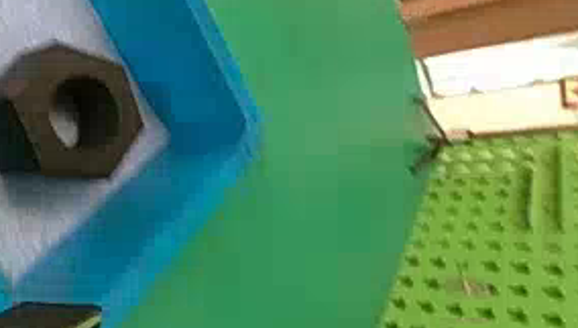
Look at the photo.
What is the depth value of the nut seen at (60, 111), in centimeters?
34.2 cm.

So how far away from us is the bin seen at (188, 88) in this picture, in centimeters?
37.6 cm.

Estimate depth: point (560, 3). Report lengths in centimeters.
197.8 cm.

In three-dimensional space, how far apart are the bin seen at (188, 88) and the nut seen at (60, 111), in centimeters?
9.8 cm.

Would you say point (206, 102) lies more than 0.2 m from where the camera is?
Yes.

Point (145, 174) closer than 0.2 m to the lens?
No.

